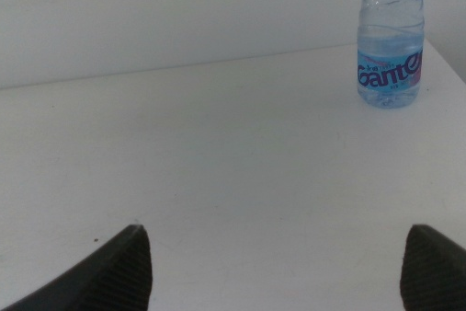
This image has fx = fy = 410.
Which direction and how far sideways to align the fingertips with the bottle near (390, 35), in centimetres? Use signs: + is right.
+12.6

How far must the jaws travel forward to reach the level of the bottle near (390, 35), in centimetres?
32.4

